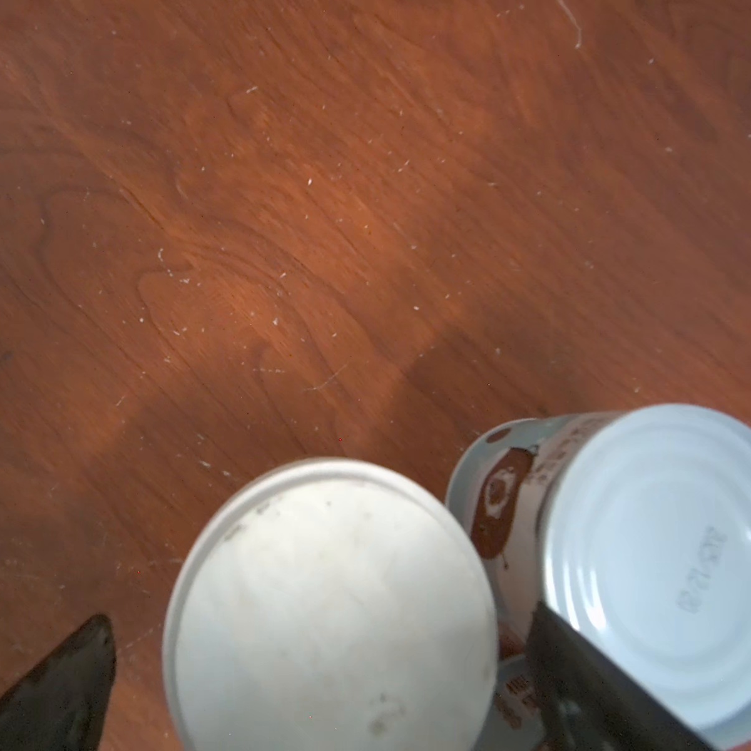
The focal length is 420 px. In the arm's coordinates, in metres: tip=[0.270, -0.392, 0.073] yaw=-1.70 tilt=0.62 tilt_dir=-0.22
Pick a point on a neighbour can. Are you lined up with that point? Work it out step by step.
Neighbour can: at (682, 572)
Spot straight below the gripper: (320, 636)
Gap right in the picture ≈ 0.088 m
Gap up in the picture ≈ 0.010 m
Picture right, in the arm's axes = (cos(yaw), sin(yaw)) = (cos(-1.70), sin(-1.70)) = (-0.129, -0.992)
Picture up, in the arm's axes = (-sin(yaw), cos(yaw)) = (0.992, -0.129)
Move = gap right × picture right + gap up × picture up = 0.088 × (-0.129, -0.992) + 0.010 × (0.992, -0.129) = (-0.001, -0.089) m
Goal = tip + move = (0.270, -0.392) + (-0.001, -0.089) = (0.269, -0.481) m
Length of the move = √((-0.001)² + (-0.089)²) = 0.089 m
Lined up (within 0.02 m)? 0.089 ≥ 0.02, so no
